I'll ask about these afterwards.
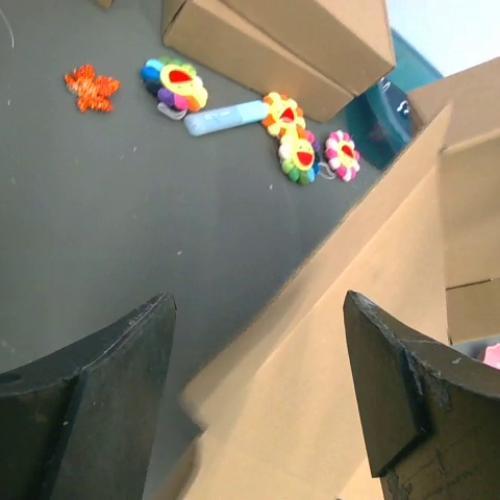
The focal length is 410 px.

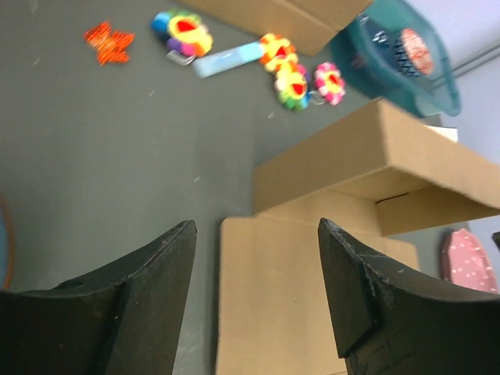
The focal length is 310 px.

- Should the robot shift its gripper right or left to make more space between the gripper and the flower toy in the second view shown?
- left
